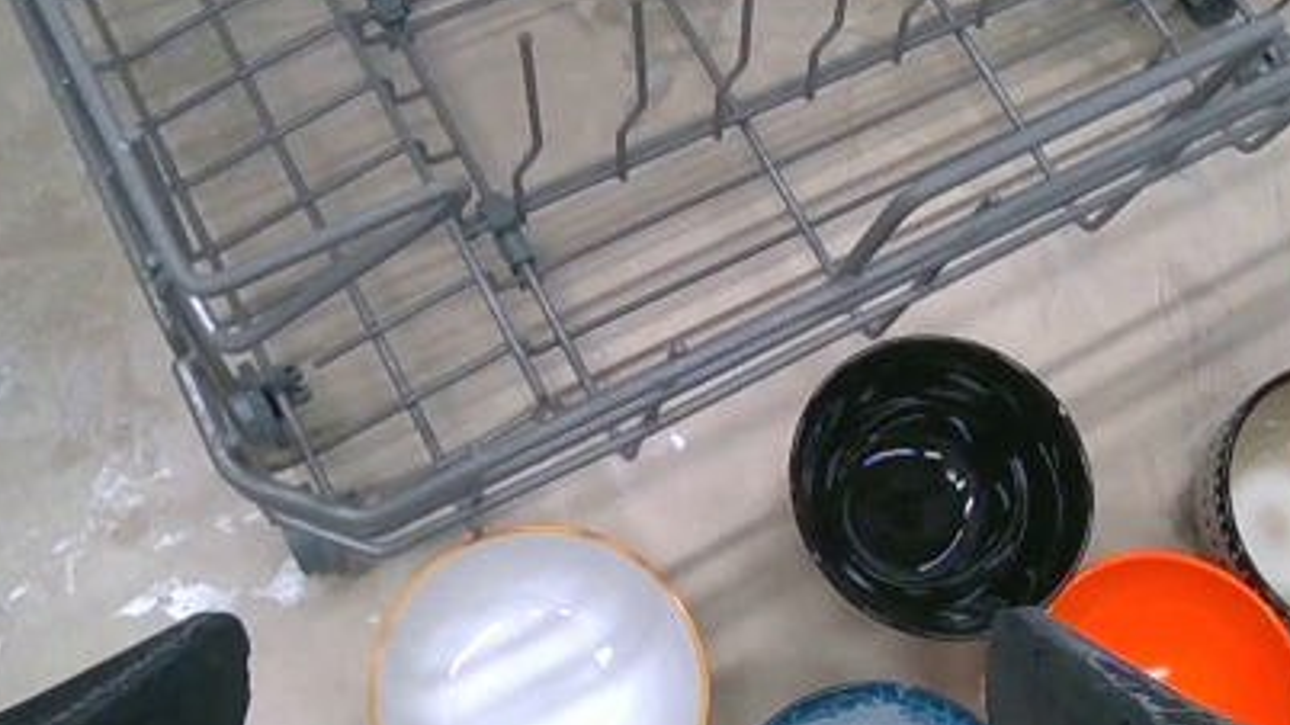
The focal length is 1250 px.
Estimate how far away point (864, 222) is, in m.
0.538
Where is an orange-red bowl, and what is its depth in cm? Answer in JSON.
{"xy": [1176, 617], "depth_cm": 47.0}
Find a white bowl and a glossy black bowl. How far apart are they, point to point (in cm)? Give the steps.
White bowl: pixel (543, 675), depth: about 45.7 cm
Glossy black bowl: pixel (941, 489), depth: about 49.3 cm
Difference in the image plane: about 16.6 cm
Depth difference = 49.3 - 45.7 = 3.6 cm
Distance = sqrt(difference in the image plane^2 + depth difference^2) = sqrt(16.6^2 + 3.6^2) = 17.0 cm
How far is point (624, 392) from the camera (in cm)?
35.0
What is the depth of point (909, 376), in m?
0.474
